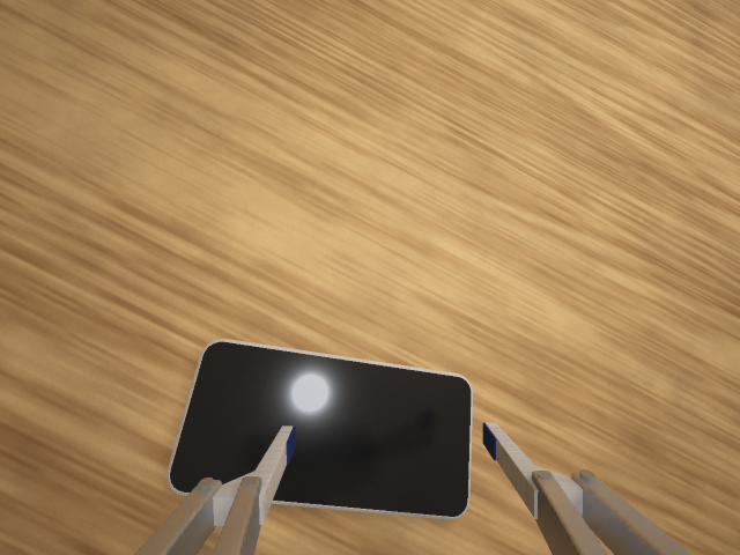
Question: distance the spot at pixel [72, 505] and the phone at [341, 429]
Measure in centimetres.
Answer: About 13.2cm apart.

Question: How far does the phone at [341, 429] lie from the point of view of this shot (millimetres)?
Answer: I'd estimate 187mm.

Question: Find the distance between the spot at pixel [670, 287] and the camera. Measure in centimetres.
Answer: 26.8cm.

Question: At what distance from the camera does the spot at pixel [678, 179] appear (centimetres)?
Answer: That's 30.6cm.

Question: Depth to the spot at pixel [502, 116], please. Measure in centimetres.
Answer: Roughly 29.0cm.

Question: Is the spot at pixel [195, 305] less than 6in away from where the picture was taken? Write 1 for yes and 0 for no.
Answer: 0

